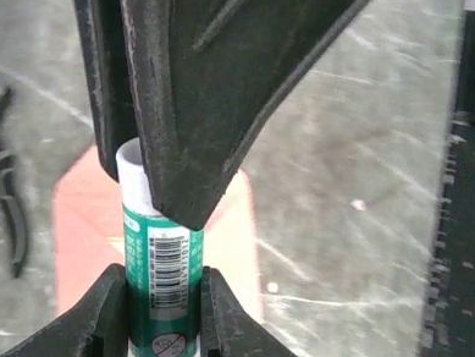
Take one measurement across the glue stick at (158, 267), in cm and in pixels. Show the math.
Actual size ≈ 1.9 cm
Endpoints: (126, 270), (201, 264)
Apparent size = √((201 - 126)² + (270 - 264)²) = 75 px
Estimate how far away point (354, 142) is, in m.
0.475
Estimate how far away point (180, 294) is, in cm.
12.8
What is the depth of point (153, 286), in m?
0.126
